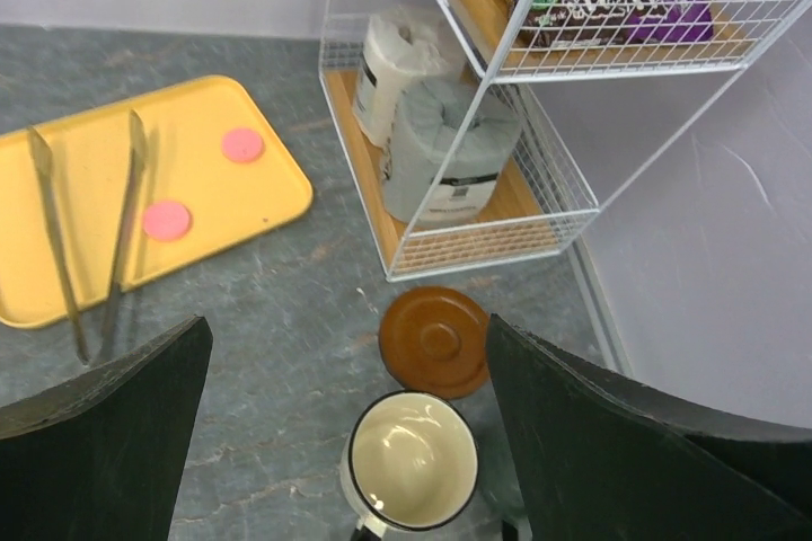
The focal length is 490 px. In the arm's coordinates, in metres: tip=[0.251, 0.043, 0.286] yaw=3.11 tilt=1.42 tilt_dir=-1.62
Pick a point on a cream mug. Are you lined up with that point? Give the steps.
Cream mug: at (409, 457)
Going straight down, the gripper lands at: (312, 469)
Offset right in the image ≈ 0.080 m
Offset up in the image ≈ 0.011 m
Image right, in the arm's axes = (cos(yaw), sin(yaw)) = (cos(3.11), sin(3.11)) = (-1.000, 0.032)
Image up, in the arm's axes = (-sin(yaw), cos(yaw)) = (-0.032, -1.000)
Move = offset right × image right + offset up × image up = 0.080 × (-1.000, 0.032) + 0.011 × (-0.032, -1.000) = (-0.080, -0.008) m
Goal = tip + move = (0.251, 0.043) + (-0.080, -0.008) = (0.171, 0.035) m
Distance to move = √((-0.080)² + (-0.008)²) = 0.080 m
Lined up (within 0.02 m)? 0.080 ≥ 0.02, so no
